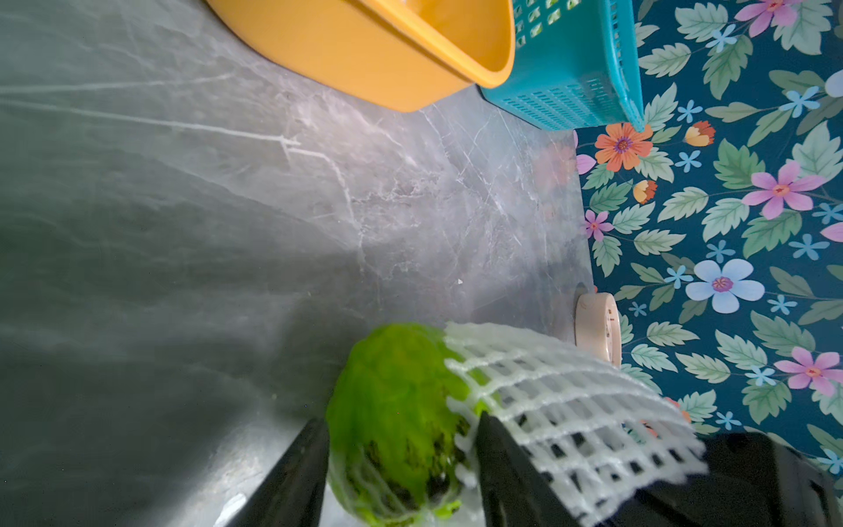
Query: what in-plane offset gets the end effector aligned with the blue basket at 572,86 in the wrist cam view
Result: right: 13.4 centimeters, up: 10.2 centimeters
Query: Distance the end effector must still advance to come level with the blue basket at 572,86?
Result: 21.2 centimeters
